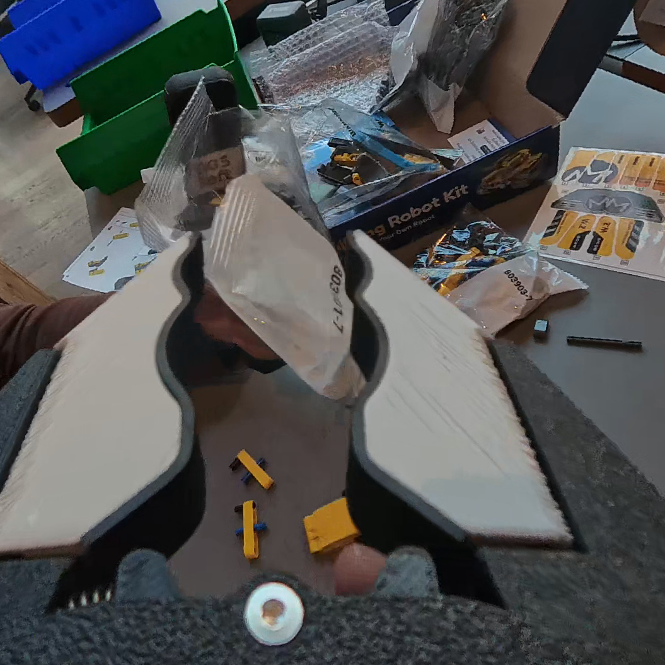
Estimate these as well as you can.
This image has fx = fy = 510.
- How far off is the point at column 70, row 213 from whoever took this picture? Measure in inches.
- 85 inches
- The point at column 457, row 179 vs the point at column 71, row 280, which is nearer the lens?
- The point at column 457, row 179
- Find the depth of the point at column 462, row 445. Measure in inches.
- 3 inches
